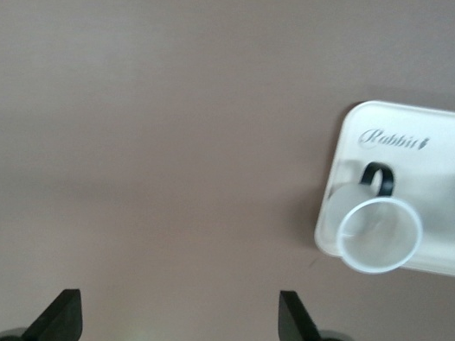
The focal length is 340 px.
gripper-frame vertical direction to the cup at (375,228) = down
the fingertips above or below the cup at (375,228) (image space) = below
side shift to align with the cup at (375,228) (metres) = 0.257 to the right
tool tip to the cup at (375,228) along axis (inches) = 12.0
